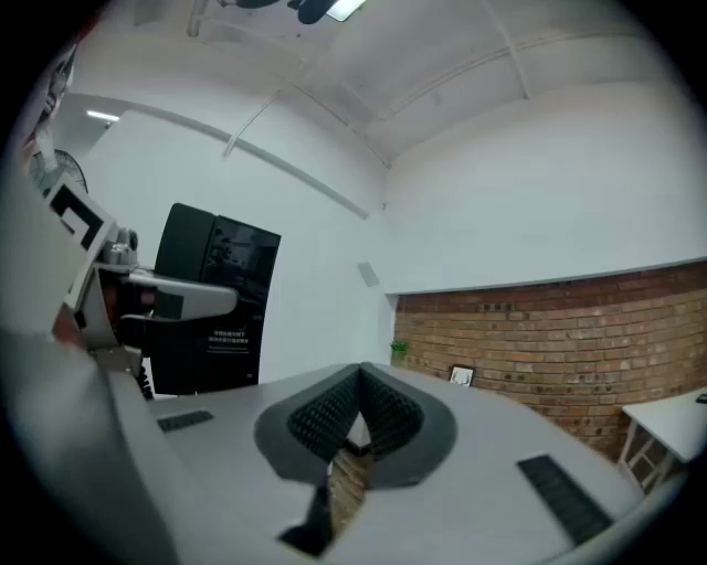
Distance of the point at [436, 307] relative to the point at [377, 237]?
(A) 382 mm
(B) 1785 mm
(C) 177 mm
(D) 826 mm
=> D
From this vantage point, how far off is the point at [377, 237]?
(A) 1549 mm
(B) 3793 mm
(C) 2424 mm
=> A
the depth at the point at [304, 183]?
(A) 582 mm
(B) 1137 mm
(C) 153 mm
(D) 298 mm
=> B
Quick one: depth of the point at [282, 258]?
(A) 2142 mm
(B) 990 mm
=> B
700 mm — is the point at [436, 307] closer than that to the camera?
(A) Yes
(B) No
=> B
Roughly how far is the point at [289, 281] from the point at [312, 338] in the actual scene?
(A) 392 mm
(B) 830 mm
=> A
